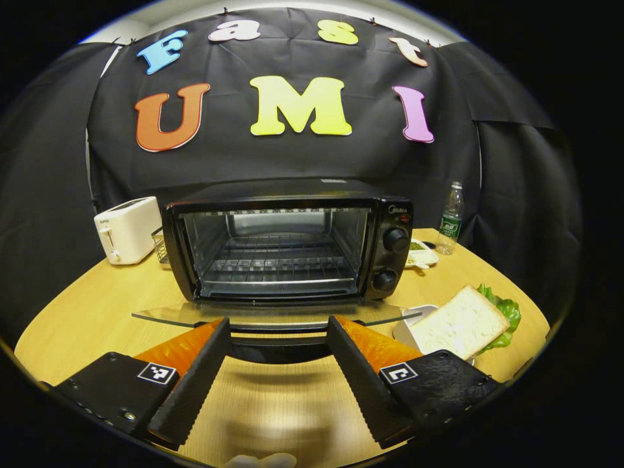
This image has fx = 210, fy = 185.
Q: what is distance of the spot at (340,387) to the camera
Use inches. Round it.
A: 7 inches
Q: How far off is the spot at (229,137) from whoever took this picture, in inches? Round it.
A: 21 inches
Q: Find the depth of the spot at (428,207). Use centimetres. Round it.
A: 74 centimetres
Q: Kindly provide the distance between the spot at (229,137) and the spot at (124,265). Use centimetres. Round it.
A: 52 centimetres
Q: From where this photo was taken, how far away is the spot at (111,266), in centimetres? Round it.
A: 34 centimetres
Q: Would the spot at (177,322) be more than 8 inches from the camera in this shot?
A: no
